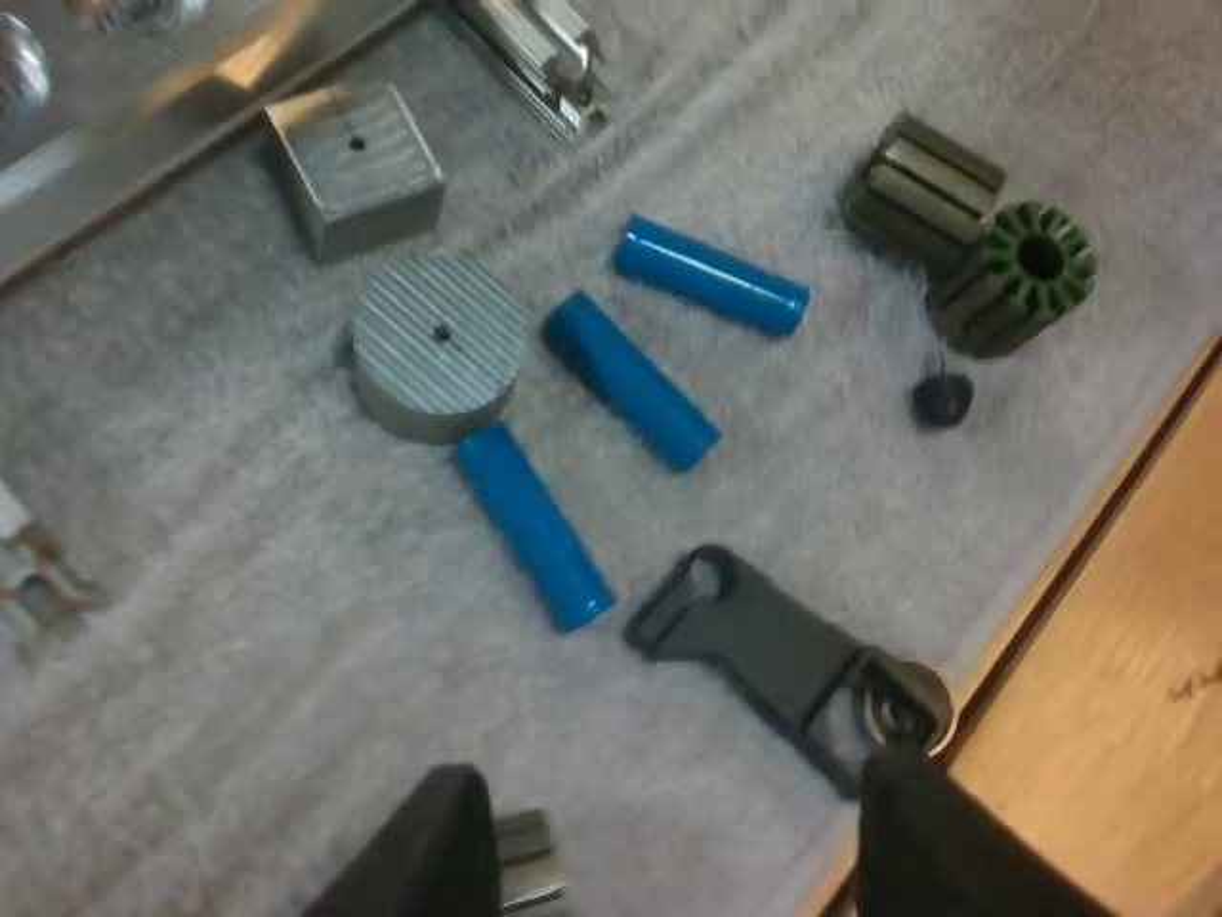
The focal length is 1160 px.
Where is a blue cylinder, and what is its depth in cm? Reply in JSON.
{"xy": [510, 491], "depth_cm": 33.8}
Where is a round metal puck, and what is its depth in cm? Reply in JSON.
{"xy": [440, 329], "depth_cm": 33.4}
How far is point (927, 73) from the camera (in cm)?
43.6
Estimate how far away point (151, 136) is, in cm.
31.5
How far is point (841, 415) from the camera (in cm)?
38.9
